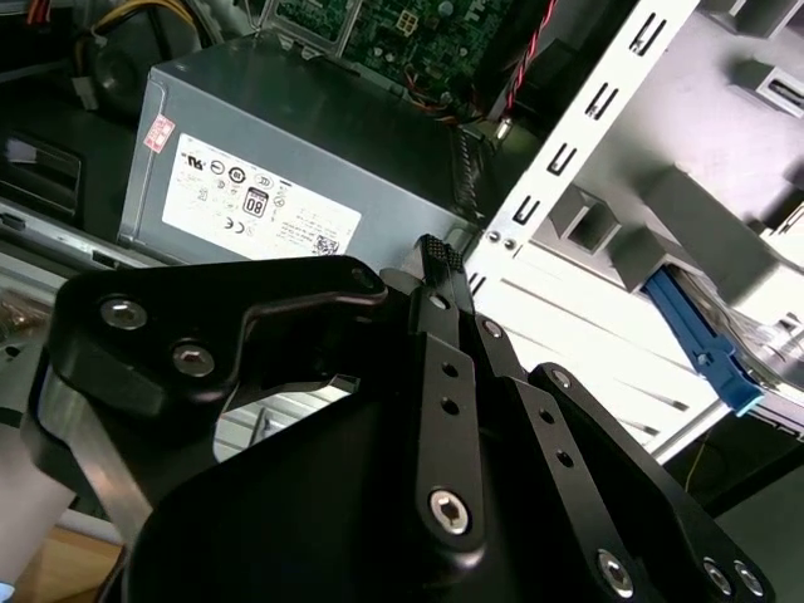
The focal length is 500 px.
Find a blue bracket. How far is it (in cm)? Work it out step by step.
Location: (707, 348)
Opposite edges: (687, 354), (713, 332)
Span in the image = √((713 − 687)² + (354 − 332)²) = 34 px
True span ≈ 1.9 cm
Distance from the camera = focal length × true span ÷ span in the image = 500 × 1.9 ÷ 34 = 27.9 cm
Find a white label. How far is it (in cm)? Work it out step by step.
Location: (224, 200)
Opposite edges: (171, 177), (343, 252)
Span in the image = √((343 − 171)² + (252 − 177)²) = 188 px
True span ≈ 7.7 cm
Distance from the camera = focal length × true span ÷ span in the image = 500 × 7.7 ÷ 188 = 20.5 cm
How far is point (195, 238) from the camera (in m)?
0.218
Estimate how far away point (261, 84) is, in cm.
21.9
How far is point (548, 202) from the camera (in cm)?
18.4
